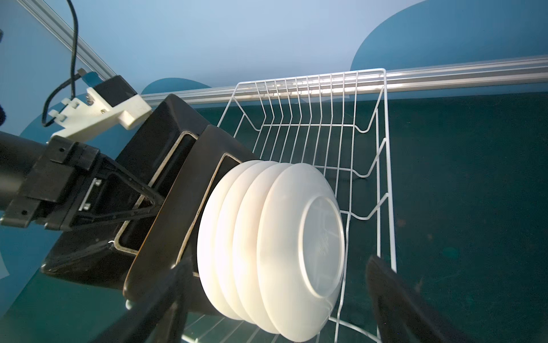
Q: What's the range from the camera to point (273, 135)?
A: about 503 mm
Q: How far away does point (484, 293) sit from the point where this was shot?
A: about 255 mm
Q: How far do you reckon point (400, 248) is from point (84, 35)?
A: about 940 mm
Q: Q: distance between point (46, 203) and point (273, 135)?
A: about 405 mm
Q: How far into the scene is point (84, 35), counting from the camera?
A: about 567 mm
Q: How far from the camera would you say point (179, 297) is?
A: about 89 mm
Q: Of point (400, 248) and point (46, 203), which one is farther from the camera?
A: point (400, 248)
